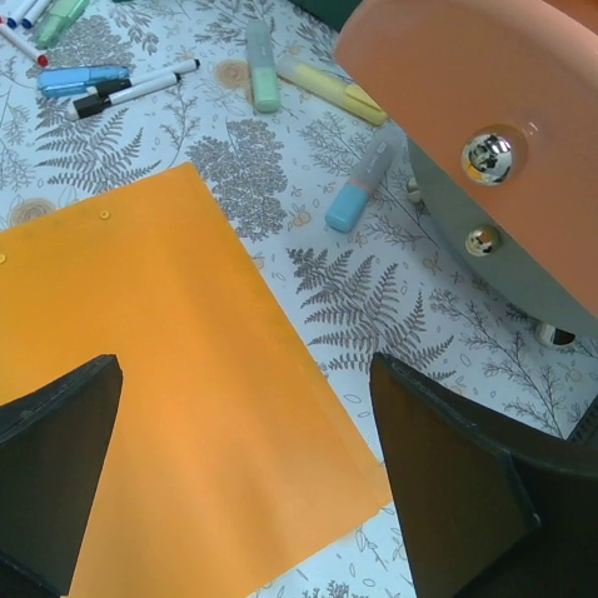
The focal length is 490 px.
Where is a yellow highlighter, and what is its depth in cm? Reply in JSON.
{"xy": [349, 96], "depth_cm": 45.2}
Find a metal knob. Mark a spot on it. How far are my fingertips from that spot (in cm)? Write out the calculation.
Where the fingertips would meet: at (243, 366), depth ≈ 14.9 cm
Metal knob: at (488, 157), depth ≈ 18.4 cm
Forward = object depth - fingertip depth = 18.4 - 14.9 = 3.5 cm
Right of the fingertips ≈ 9.2 cm
Down from the fingertips ≈ -7.4 cm
Straight-line distance = sqrt(forward^2 + right^2 + down^2) = sqrt(3.5^2 + 9.2^2 + (-7.4)^2) = 12.3 cm
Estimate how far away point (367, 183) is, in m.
0.409
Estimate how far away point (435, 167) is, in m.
0.352
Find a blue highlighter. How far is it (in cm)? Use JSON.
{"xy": [349, 204], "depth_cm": 39.9}
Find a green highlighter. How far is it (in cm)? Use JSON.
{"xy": [56, 19], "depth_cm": 49.5}
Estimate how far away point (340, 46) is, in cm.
24.9
